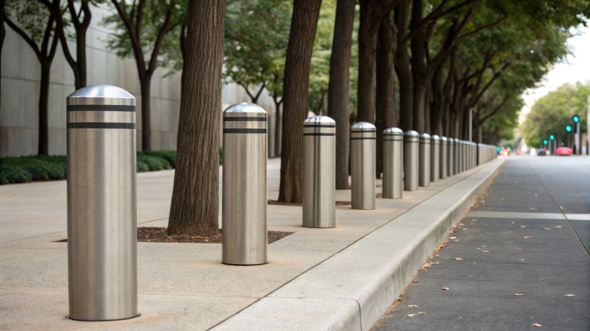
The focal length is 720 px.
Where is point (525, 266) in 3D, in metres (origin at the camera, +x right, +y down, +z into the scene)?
(2.48, 1.09, 7.70)

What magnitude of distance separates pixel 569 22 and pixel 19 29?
18307 millimetres

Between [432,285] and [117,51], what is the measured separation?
1175 inches

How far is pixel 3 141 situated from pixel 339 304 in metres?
25.3

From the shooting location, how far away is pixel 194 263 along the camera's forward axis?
6438 mm

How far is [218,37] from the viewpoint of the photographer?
8.50m

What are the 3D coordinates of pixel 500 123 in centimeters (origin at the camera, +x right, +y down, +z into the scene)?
(2037, -413, 7100)

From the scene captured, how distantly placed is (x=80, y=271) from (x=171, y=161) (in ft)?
87.3

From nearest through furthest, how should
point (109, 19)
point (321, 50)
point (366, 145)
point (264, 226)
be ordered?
1. point (264, 226)
2. point (366, 145)
3. point (109, 19)
4. point (321, 50)

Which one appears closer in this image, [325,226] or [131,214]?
[131,214]

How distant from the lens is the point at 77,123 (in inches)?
166

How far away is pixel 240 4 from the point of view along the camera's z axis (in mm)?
31531

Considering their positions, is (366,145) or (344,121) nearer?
(366,145)

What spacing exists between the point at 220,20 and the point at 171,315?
4912mm

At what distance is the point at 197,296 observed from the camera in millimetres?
5027

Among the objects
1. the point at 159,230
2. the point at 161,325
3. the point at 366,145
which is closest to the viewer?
the point at 161,325

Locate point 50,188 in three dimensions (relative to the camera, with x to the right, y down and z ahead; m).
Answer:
(-6.14, 0.57, 18.00)

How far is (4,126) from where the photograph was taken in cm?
2714

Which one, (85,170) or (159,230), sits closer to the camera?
(85,170)

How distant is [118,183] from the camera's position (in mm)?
4285

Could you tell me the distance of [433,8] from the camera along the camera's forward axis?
25750mm

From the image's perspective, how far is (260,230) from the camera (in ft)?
21.0

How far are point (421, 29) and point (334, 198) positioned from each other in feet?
47.0
